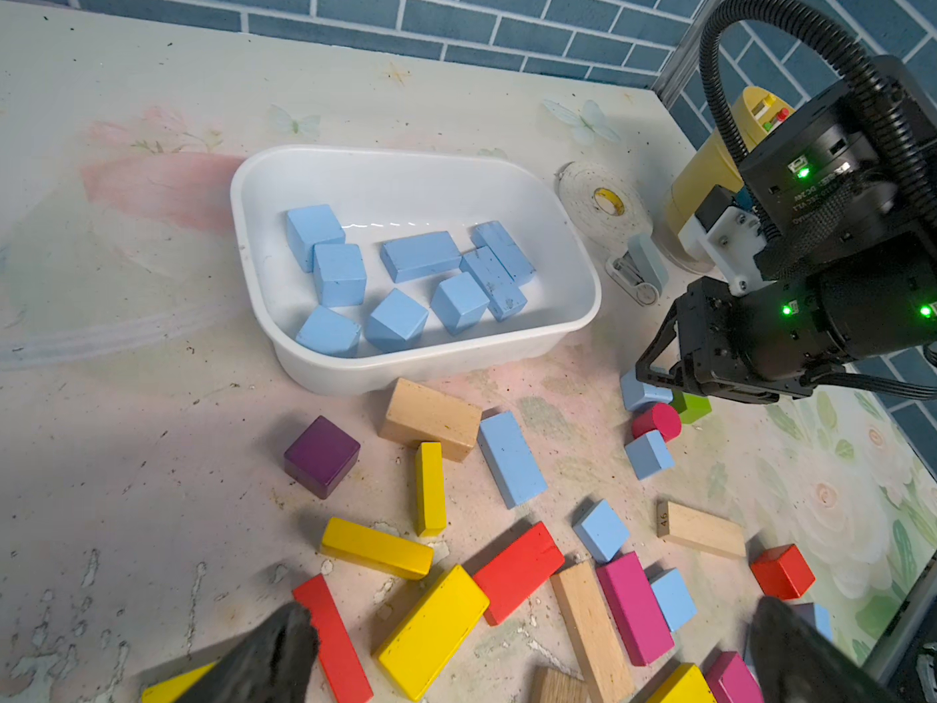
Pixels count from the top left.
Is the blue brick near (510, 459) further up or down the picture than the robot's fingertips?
up
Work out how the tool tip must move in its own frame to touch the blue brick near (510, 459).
1.3cm to the left, 11.7cm down, 18.5cm forward
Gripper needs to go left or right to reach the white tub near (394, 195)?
left
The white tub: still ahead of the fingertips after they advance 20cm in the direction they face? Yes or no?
yes
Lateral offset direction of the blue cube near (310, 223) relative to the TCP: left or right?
left
